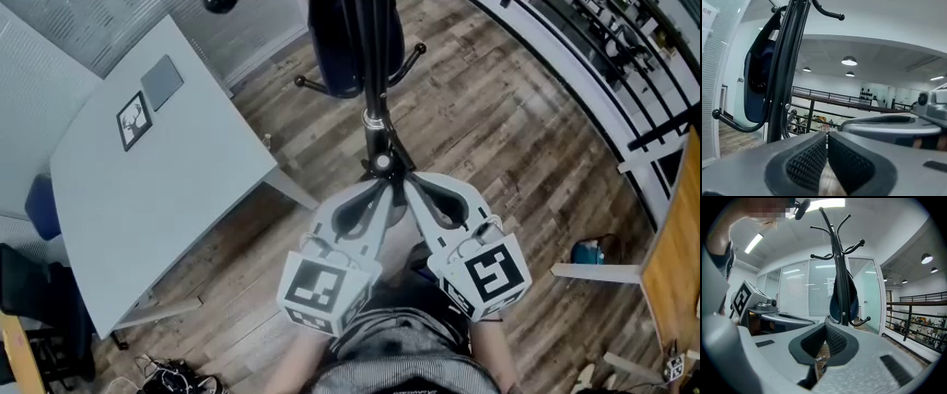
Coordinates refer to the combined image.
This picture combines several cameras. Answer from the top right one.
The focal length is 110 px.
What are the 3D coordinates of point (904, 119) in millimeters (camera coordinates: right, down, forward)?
(121, 38, 146)

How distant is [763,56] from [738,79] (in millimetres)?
2332

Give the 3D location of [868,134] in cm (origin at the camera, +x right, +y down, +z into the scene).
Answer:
(4.2, 3.6, 10.2)

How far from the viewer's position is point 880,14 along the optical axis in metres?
1.553

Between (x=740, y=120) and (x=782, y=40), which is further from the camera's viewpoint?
(x=740, y=120)

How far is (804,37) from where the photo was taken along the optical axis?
6.535 ft

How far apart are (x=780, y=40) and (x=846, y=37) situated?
198.1 centimetres

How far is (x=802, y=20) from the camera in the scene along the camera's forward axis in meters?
0.195

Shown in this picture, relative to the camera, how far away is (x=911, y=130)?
94 mm

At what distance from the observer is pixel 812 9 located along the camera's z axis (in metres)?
1.783

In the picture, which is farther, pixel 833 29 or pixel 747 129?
pixel 833 29

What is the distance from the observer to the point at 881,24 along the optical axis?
160.2cm

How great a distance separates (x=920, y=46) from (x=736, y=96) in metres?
3.950

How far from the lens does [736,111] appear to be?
78.47 inches

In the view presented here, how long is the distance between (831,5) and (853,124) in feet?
8.102

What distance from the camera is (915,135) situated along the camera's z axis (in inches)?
3.57

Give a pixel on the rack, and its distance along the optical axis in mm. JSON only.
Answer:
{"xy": [789, 36], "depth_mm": 192}

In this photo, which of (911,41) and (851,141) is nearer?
(851,141)
